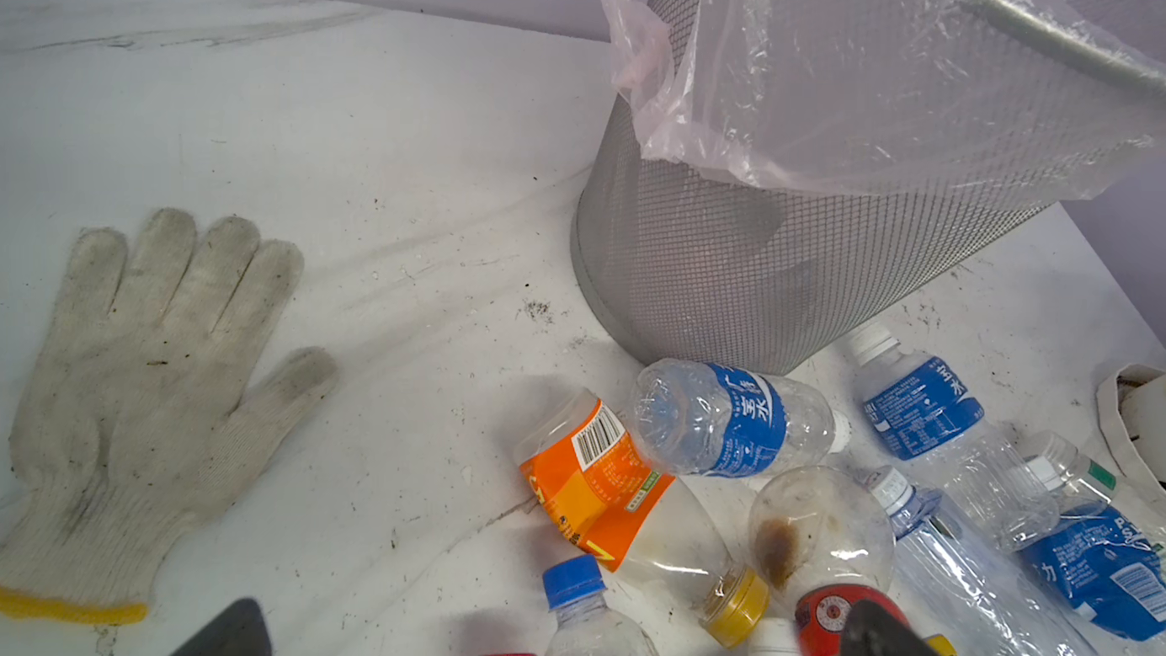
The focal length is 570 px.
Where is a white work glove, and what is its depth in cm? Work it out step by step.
Location: (160, 393)
Endpoints: (28, 383), (267, 466)
Span in pixels = sqrt((267 - 28)^2 + (466 - 383)^2) = 253 px
True span: about 12.6 cm
Depth = focal length * true span / span in pixels = 570 * 12.6 / 253 = 28.4 cm
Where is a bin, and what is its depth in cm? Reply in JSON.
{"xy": [772, 268], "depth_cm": 29.9}
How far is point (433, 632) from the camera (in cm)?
29.4
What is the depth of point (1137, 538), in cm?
38.7
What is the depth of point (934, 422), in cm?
39.8
